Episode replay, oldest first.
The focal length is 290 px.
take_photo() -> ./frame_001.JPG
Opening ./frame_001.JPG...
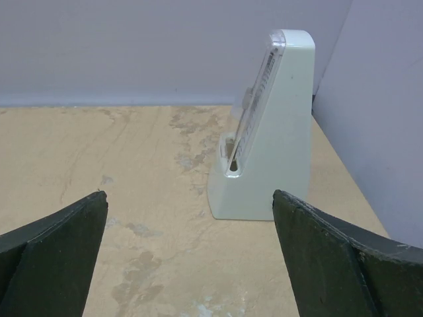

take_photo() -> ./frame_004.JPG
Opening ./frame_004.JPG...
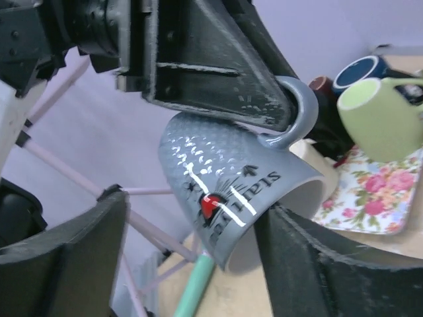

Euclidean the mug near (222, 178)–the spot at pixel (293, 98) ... 5.1cm
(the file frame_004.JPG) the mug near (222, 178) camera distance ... 13.1cm
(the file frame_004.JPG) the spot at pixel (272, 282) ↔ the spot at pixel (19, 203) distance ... 36.1cm
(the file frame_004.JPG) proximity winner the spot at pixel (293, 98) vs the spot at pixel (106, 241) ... the spot at pixel (106, 241)
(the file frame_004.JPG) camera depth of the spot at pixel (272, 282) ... 11.4cm
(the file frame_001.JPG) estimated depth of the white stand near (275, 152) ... 28.7cm
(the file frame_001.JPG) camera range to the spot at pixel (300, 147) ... 28.7cm
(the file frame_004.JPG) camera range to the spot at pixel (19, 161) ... 62.7cm
